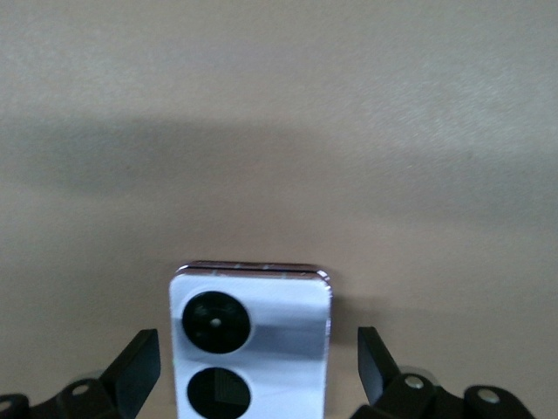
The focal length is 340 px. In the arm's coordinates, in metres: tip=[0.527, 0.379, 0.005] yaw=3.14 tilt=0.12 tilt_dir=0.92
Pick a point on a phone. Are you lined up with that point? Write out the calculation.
Phone: pixel (250, 322)
Spot straight below the gripper: (258, 333)
Gap right in the picture ≈ -0.002 m
Gap up in the picture ≈ 0.013 m
Picture right, in the arm's axes = (cos(yaw), sin(yaw)) = (cos(3.14), sin(3.14)) = (-1.000, 0.002)
Picture up, in the arm's axes = (-sin(yaw), cos(yaw)) = (-0.002, -1.000)
Move = gap right × picture right + gap up × picture up = -0.002 × (-1.000, 0.002) + 0.013 × (-0.002, -1.000) = (0.002, -0.013) m
Goal = tip + move = (0.527, 0.379) + (0.002, -0.013) = (0.529, 0.366) m
Length of the move = √(0.002² + (-0.013)²) = 0.013 m
Lined up (within 0.02 m)? 0.013 < 0.02, so yes
